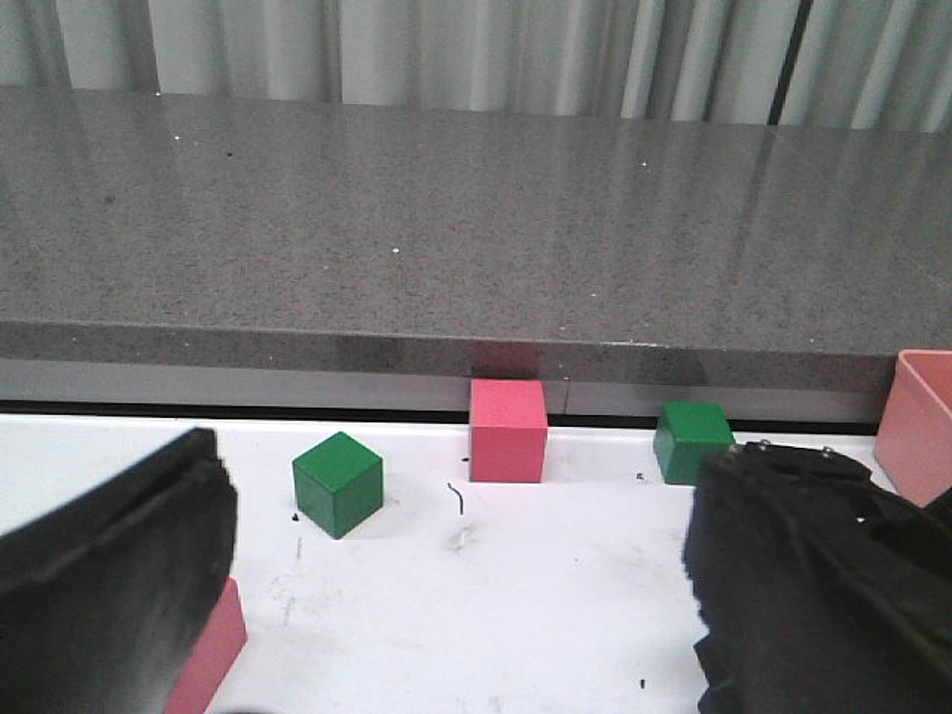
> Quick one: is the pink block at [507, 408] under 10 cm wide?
Yes.
